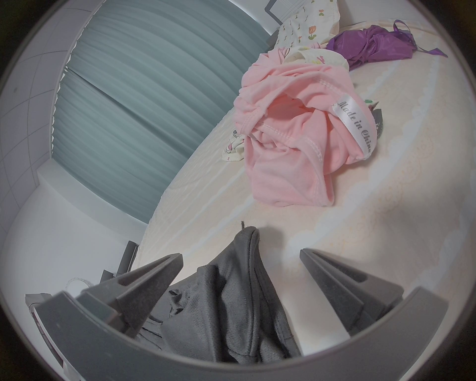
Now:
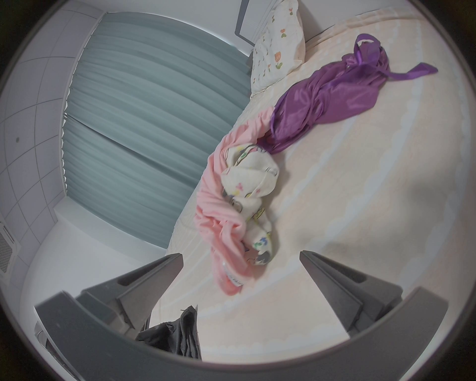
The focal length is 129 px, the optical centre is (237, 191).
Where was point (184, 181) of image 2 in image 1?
[179, 149]
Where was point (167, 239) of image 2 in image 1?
[151, 213]
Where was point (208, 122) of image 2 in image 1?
[216, 89]
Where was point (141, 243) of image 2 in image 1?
[123, 216]
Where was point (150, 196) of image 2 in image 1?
[138, 163]
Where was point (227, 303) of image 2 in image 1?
[299, 240]
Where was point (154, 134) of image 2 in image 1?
[155, 94]
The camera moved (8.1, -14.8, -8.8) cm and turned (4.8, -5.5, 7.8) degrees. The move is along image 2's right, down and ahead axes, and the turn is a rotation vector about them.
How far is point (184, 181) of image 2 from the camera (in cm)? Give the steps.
In image 1: (179, 149)
Lens distortion: too large to triangulate
Depth by eye ≈ 160.3 cm
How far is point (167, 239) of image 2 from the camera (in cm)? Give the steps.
In image 1: (151, 213)
Lens distortion: too large to triangulate
Depth by eye ≈ 218.1 cm
